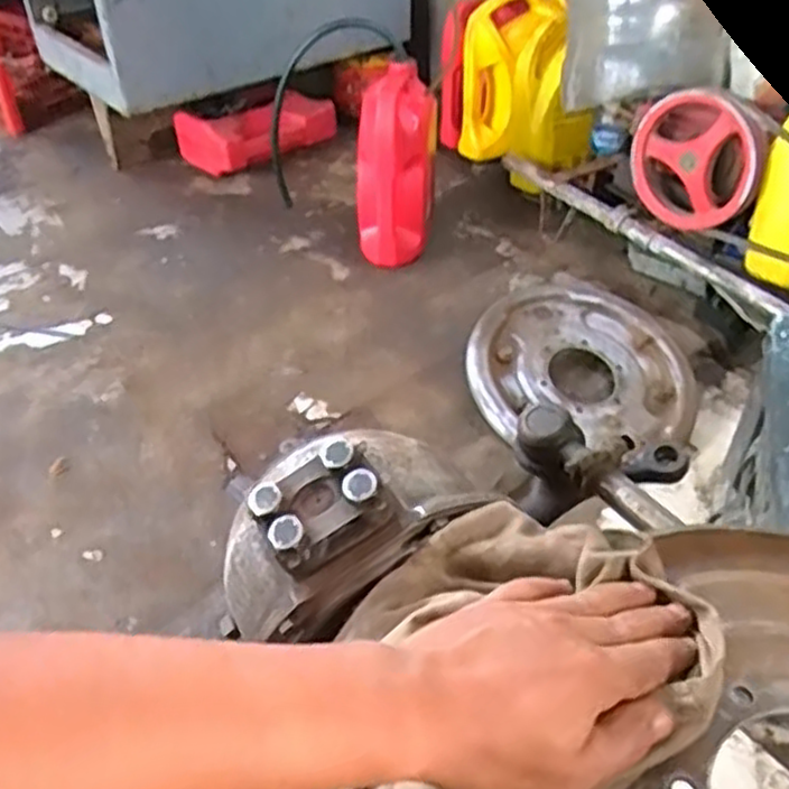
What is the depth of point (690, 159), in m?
1.085
